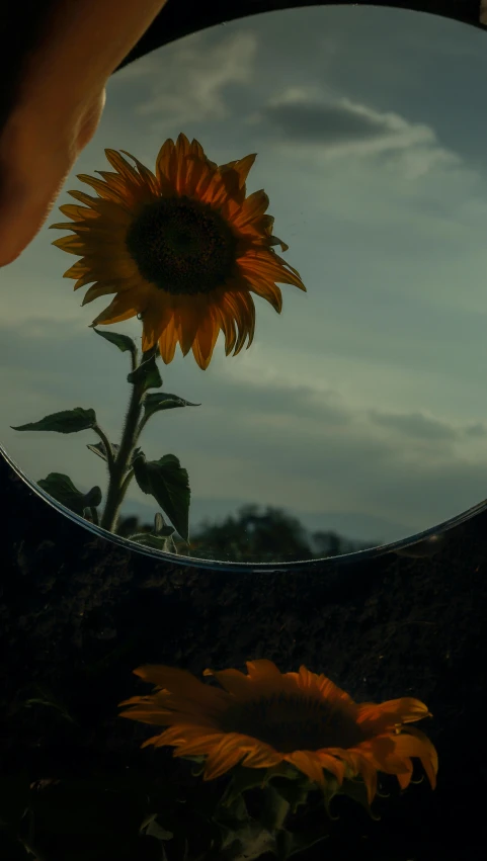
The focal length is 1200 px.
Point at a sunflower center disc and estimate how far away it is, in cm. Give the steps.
Location: (294, 723)
Opposite edges: (224, 716), (362, 733)
Size in pixels = √((362 - 224)² + (733 - 716)²) = 139 px
Physical size ≈ 6.6 cm
Distance from the camera = focal length × physical size / size in pixels = 1200 × 6.6 / 139 = 57.0 cm
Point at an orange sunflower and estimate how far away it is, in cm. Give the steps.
Location: (283, 723)
Opposite edges: (123, 702), (435, 751)
Size in pixels = √((435 - 123)² + (751 - 702)²) = 316 px
Physical size ≈ 14.9 cm
Distance from the camera = focal length × physical size / size in pixels = 1200 × 14.9 / 316 = 56.6 cm
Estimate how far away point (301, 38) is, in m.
0.563
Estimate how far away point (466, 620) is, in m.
0.633
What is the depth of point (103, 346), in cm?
58.3
